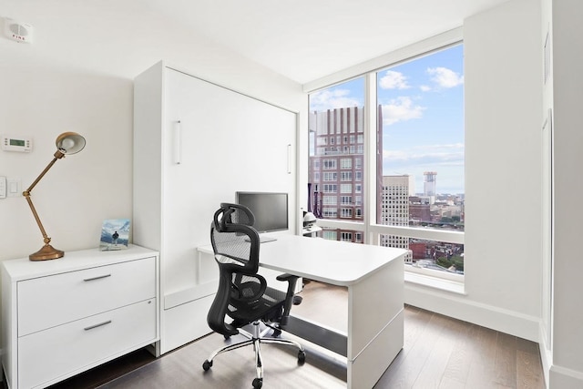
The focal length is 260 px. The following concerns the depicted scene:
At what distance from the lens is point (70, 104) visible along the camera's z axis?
2002 mm

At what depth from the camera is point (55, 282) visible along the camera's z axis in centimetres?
154

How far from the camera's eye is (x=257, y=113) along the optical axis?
9.43ft

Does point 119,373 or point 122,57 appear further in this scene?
point 122,57

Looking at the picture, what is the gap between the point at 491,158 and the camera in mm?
2457

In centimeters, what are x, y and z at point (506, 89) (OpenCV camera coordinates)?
(194, -95, 238)

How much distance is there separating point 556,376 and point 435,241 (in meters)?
1.61

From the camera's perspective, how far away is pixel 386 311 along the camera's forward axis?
1.86 metres

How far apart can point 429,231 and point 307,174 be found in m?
1.75

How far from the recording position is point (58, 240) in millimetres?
1948

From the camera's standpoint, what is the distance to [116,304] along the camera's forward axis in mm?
1783

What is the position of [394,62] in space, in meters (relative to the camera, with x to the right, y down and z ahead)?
(1.24, -1.58, 3.15)

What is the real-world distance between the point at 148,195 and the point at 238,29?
6.21ft

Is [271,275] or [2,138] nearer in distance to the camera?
[2,138]

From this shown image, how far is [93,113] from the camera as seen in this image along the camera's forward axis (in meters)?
2.11

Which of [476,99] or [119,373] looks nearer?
[119,373]

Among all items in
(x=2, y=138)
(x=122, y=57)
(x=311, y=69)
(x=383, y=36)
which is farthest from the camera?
(x=311, y=69)

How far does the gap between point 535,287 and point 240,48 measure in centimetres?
373

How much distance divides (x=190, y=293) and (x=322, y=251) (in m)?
1.16

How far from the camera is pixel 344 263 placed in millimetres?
1768

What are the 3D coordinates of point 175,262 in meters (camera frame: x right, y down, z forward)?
(-0.95, 0.56, 2.14)

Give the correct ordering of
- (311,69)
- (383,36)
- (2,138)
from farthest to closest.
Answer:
(311,69) → (383,36) → (2,138)

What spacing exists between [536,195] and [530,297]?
88cm
